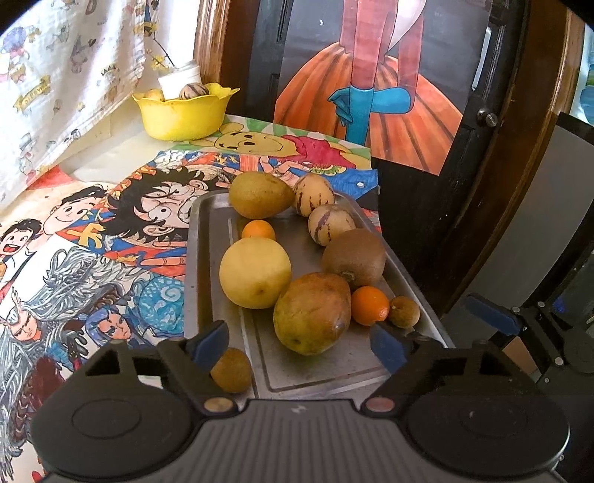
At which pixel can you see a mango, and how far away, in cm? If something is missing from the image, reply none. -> (312, 314), 16.3 cm
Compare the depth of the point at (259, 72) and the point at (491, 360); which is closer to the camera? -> Pretty sure it's the point at (491, 360).
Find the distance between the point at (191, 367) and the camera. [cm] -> 7.5 cm or so.
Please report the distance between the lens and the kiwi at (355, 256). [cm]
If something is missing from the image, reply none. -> Looks like 20.6 cm.
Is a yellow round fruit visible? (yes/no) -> Yes.
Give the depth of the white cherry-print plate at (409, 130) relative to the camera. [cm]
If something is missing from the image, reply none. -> none
